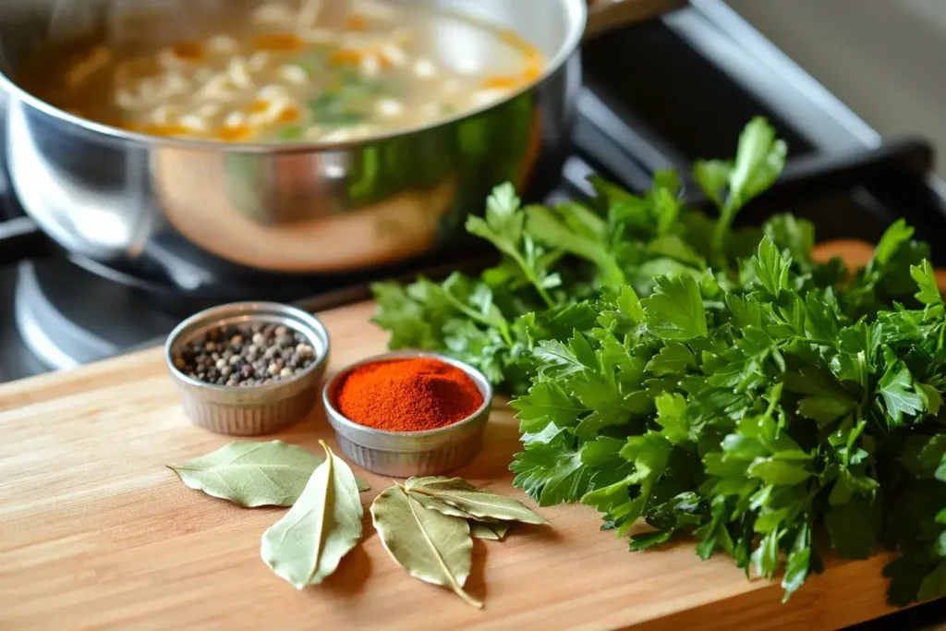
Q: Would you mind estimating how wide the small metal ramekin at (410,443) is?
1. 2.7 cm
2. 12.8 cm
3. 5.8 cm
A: 3
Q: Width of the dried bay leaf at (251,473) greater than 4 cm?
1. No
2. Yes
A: 1
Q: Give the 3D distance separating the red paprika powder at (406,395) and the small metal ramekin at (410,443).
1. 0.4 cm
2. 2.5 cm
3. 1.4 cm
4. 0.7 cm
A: 2
